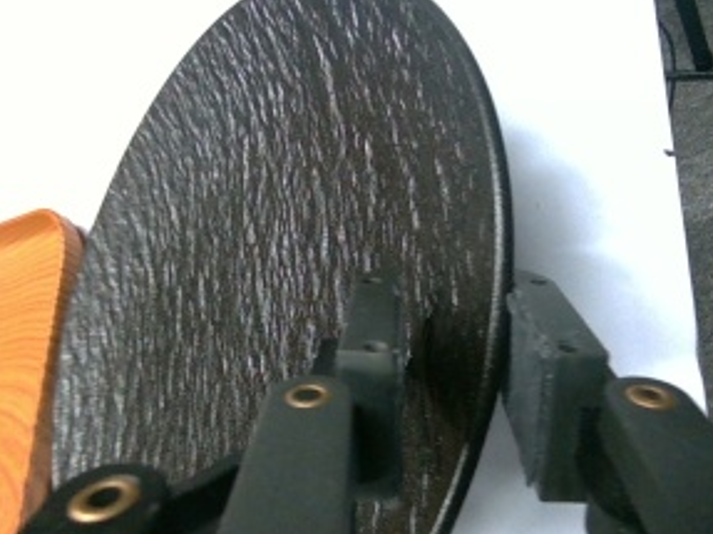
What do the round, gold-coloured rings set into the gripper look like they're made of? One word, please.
Metal
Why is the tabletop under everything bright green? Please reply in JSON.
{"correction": "The tabletop is not green", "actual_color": "white"}
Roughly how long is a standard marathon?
About 42 kilometres
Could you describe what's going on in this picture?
A dark gripper has its two jaws on either side of the rim of a black, oval-looking plate or tray with a rippled, textured surface. Beneath it is a white tabletop, with part of an orange wood-patterned item at the left edge. A bit of grey floor shows at the upper right.
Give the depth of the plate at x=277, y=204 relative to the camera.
Around 17.5 cm.
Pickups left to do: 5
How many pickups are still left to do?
There are 5 pickups left to do.
